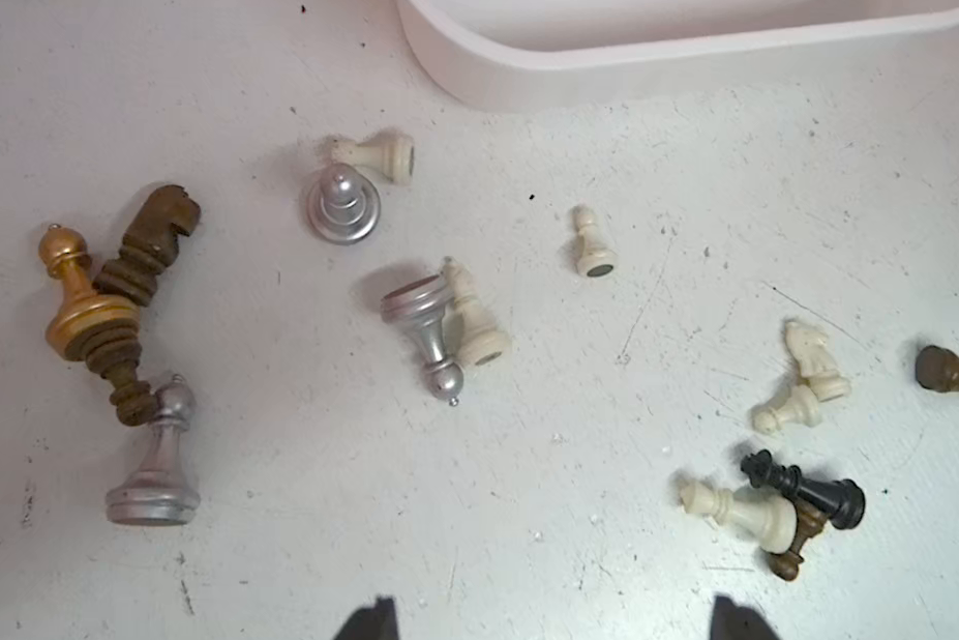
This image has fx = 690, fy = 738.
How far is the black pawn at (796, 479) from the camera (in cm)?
24.6
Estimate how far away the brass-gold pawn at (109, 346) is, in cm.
21.4
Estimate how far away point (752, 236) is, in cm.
29.0
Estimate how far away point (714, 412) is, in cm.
27.0
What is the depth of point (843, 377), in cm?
27.4
